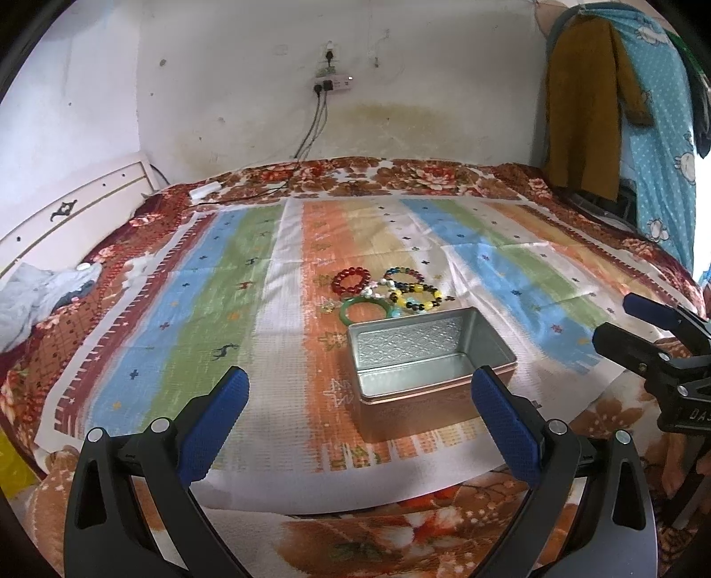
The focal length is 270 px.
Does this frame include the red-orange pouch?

no

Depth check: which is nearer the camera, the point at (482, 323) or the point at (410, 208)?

The point at (482, 323), I think.

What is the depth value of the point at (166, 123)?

It's about 87.3 cm away.

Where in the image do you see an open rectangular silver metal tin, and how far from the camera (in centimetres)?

(427, 360), 30.5 cm

